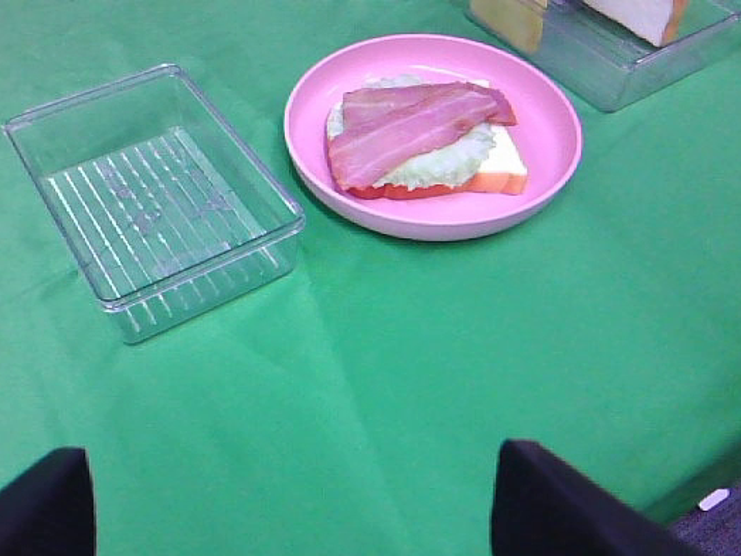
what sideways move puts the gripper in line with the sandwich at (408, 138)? Right: 8.8 cm
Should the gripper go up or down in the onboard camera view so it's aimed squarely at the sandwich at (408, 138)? Up
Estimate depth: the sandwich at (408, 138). 49.1 cm
